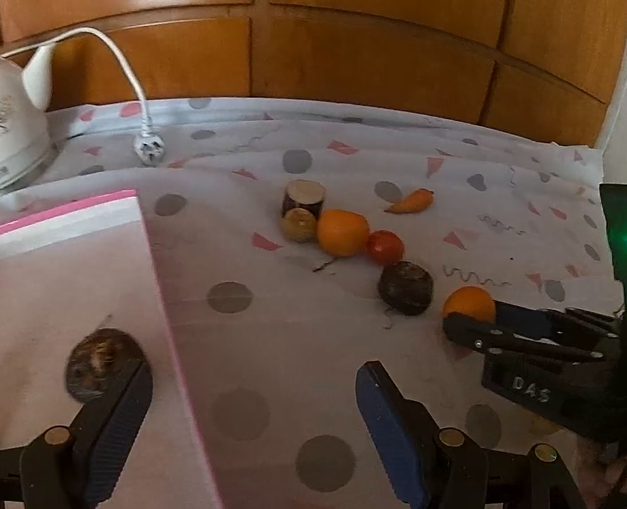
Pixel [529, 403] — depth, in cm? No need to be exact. 13 cm
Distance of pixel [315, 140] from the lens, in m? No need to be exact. 0.42 m
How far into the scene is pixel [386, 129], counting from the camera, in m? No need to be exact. 0.46 m
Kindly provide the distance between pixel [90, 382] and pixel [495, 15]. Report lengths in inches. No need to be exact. 26 in
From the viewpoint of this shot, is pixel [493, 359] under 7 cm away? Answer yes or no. no
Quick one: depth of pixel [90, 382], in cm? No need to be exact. 14 cm
